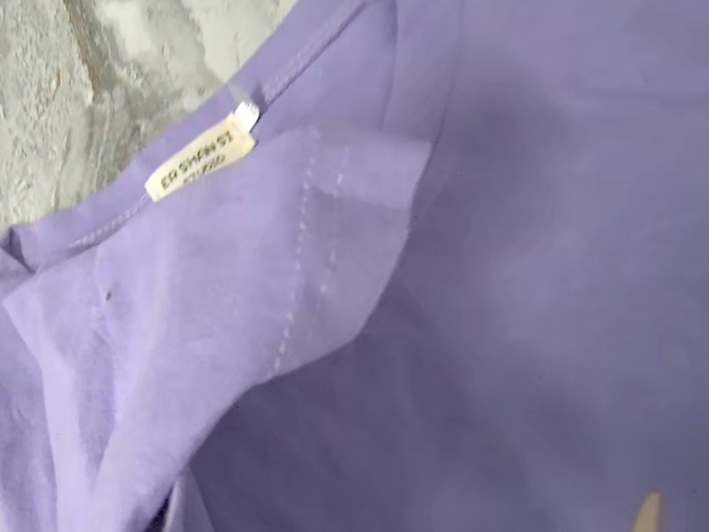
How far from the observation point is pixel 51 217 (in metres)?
0.21

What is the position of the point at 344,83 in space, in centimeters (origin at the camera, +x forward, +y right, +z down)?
(20.1, -0.5, -5.4)

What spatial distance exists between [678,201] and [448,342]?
0.06 m

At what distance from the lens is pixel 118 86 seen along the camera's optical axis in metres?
0.22

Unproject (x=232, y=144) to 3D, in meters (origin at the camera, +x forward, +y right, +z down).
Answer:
(0.200, -0.041, -0.038)

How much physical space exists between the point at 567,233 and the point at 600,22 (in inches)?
2.20

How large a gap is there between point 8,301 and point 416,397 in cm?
14.4

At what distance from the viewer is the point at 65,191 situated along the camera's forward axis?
209 millimetres

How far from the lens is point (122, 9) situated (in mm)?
233

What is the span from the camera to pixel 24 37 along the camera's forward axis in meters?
0.24

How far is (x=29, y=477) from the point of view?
0.569 ft

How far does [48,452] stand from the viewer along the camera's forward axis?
6.94 inches

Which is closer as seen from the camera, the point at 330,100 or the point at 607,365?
the point at 607,365

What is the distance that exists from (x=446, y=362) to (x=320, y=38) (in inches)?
4.34

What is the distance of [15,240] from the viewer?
0.20 m

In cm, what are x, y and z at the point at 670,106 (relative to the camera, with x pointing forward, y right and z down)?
(17.7, 7.0, -3.4)

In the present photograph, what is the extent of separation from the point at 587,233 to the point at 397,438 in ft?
0.21

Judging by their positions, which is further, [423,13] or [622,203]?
[423,13]

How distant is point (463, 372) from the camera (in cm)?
16.2

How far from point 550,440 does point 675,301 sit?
0.129ft
